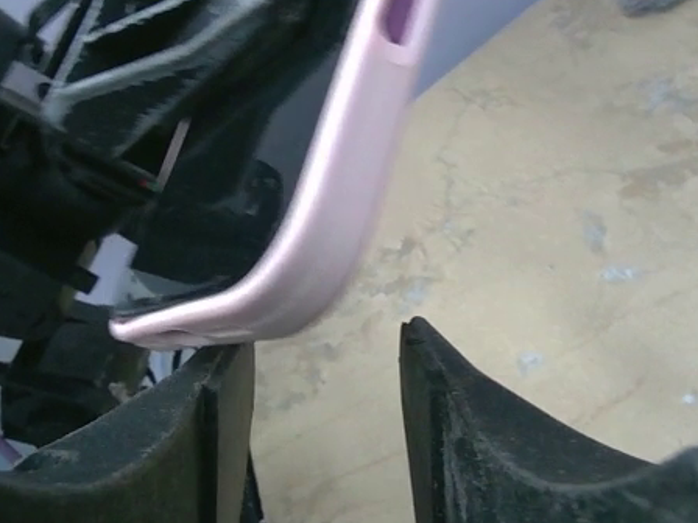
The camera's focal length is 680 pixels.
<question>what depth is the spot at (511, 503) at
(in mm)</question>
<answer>about 64 millimetres</answer>
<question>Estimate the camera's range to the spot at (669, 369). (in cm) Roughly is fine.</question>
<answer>about 32 centimetres</answer>
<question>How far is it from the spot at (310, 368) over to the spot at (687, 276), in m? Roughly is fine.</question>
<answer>about 0.24 metres</answer>
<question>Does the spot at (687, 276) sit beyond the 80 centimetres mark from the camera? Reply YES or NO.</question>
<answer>NO</answer>
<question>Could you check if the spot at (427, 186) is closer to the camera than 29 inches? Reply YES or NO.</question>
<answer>YES</answer>
